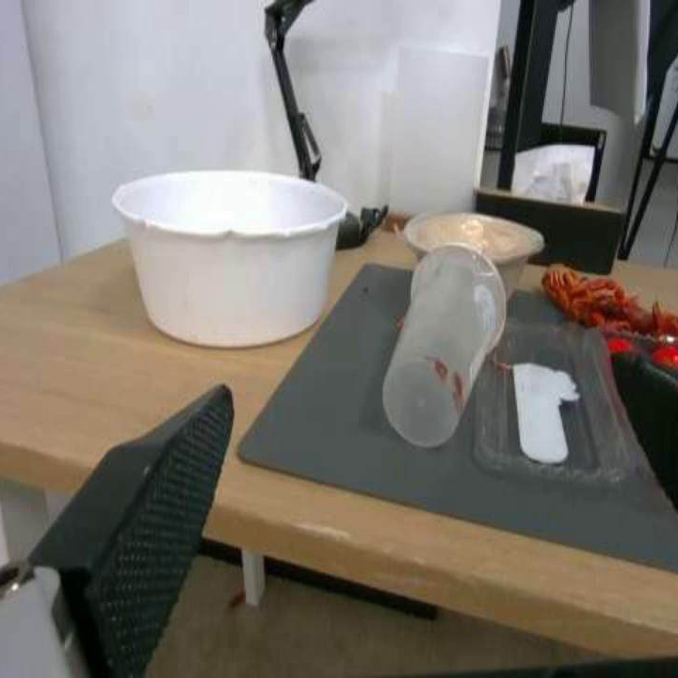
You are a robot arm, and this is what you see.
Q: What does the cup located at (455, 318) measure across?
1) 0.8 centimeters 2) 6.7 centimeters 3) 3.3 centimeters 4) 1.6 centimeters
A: 2
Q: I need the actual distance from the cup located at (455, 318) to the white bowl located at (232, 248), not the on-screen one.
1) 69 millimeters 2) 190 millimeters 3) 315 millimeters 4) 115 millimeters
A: 2
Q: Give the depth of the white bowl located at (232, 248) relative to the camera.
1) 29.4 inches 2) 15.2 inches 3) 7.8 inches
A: 2
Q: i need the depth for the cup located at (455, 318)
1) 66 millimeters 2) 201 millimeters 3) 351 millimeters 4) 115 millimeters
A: 3
